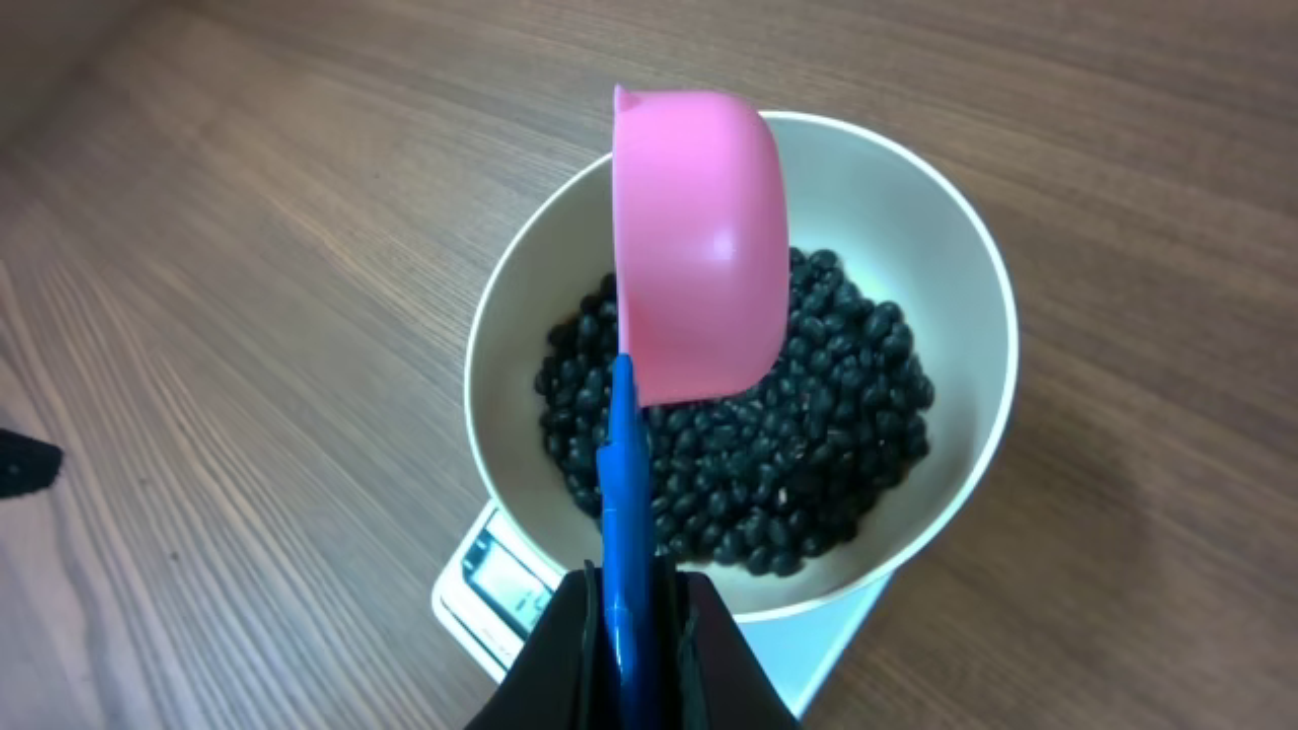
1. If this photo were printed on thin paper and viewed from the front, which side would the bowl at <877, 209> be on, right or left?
Right
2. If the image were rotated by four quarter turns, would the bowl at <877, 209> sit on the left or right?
Right
